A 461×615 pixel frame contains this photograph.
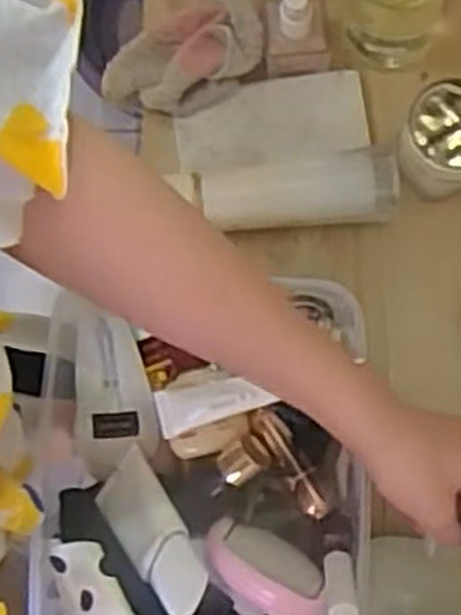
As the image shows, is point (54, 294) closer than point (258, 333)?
No

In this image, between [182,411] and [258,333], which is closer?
[258,333]

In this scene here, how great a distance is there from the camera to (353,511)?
1.989 ft

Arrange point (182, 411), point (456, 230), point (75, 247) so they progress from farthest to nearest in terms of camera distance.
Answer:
point (456, 230) > point (182, 411) > point (75, 247)

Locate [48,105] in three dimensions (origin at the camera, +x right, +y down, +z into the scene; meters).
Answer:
(-0.066, -0.074, 0.353)

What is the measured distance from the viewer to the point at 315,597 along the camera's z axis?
22.15 inches

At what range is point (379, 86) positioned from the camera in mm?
707

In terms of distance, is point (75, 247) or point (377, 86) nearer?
point (75, 247)

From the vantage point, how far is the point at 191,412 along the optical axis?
1.883 feet

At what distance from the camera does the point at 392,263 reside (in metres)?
0.674

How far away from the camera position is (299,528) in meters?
0.587

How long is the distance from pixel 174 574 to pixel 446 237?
299 millimetres

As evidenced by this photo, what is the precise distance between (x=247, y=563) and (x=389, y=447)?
13.7cm

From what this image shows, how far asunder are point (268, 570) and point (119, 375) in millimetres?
154

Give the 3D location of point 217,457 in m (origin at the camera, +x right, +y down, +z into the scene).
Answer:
(-0.008, 0.093, 0.584)

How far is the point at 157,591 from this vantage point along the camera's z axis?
561mm

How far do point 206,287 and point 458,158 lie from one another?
0.828 feet

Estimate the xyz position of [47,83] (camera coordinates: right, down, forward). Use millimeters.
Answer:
(-67, -82, 355)

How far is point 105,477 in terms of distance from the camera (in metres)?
0.626

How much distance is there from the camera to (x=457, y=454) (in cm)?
50.4

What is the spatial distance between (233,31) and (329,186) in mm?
137

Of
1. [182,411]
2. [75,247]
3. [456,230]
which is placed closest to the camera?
[75,247]

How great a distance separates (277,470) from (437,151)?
9.05 inches
